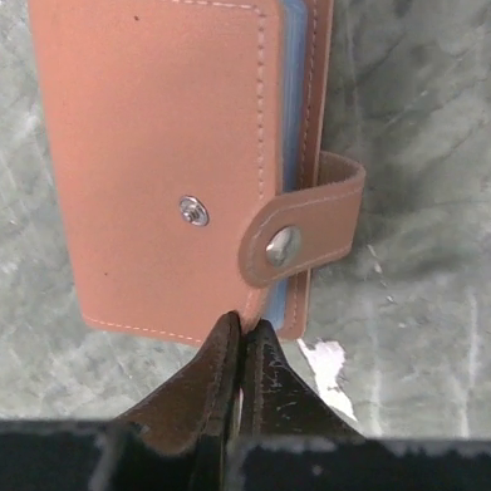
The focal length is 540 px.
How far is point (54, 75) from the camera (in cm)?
12.3
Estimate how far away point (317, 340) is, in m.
0.176
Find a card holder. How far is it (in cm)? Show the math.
Position in the image: (190, 229)
Edge pixels: (53, 167), (320, 128)
Size in the image = sqrt((320 - 53)^2 + (167 - 128)^2) = 270 px
Real size: about 6.9 cm
Distance = focal length * real size / size in the image = 540 * 6.9 / 270 = 13.8 cm
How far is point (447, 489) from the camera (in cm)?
3.2
